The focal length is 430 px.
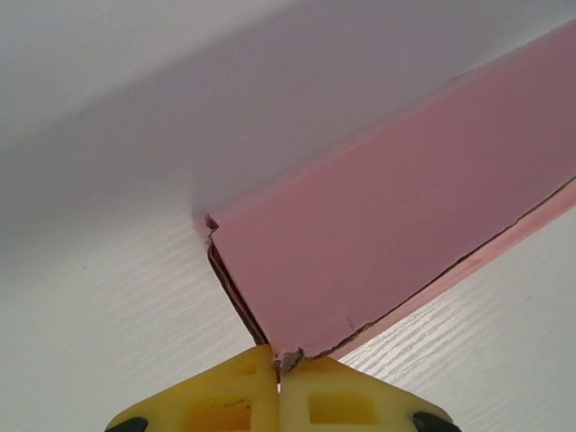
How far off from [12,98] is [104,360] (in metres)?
0.12

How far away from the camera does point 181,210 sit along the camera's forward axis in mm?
193

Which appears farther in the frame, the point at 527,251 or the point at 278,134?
the point at 527,251

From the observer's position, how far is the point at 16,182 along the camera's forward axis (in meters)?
0.18

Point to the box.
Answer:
[388,223]

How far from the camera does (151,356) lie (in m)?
0.19

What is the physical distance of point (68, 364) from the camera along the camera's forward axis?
18.2cm

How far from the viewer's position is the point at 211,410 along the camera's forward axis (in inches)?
2.84

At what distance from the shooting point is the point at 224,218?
190 millimetres

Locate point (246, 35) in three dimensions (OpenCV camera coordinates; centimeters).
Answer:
(-2.0, -8.5, 20.0)

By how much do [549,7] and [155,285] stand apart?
0.25 metres

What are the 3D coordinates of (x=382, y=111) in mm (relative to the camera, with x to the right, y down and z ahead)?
(47, -52, 215)

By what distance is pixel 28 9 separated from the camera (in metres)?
0.18

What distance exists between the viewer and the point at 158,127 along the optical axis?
0.19m

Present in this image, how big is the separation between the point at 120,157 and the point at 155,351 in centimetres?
8.9

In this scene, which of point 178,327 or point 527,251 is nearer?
point 178,327

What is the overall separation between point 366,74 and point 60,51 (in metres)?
0.14
